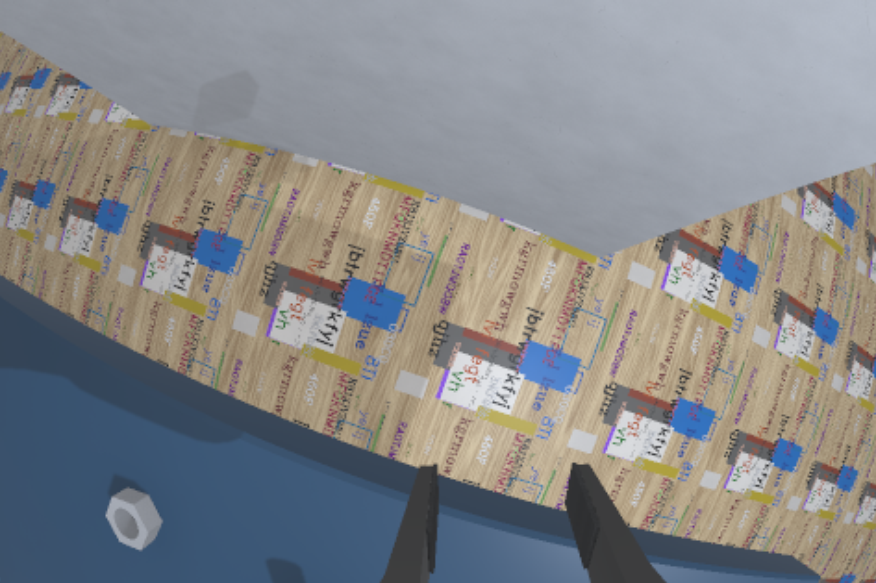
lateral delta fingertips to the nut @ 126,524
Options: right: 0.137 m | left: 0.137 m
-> left: 0.137 m
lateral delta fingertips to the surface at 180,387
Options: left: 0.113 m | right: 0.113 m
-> left: 0.113 m
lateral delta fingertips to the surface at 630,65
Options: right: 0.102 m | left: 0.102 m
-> right: 0.102 m
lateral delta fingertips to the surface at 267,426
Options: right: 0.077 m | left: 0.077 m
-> left: 0.077 m
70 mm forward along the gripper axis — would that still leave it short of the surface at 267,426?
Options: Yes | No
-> No
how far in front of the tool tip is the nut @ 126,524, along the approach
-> 0.005 m
